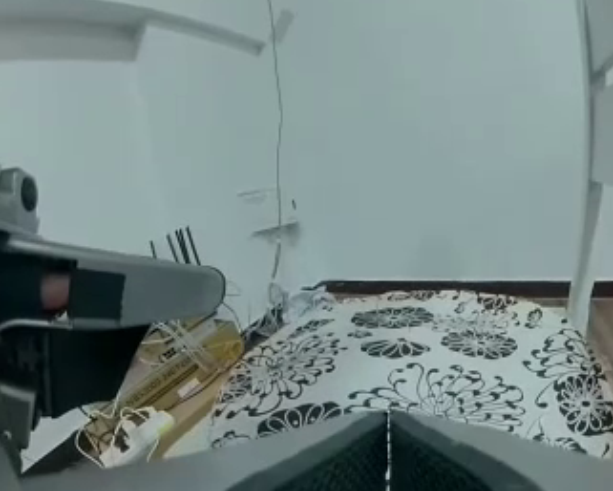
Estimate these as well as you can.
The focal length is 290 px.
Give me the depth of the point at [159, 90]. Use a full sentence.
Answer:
From where the picture was taken, the point at [159, 90] is about 1.041 m away.
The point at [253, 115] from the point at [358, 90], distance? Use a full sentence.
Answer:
The direct distance between the point at [253, 115] and the point at [358, 90] works out to 0.504 m.
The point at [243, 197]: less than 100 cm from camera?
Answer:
nope
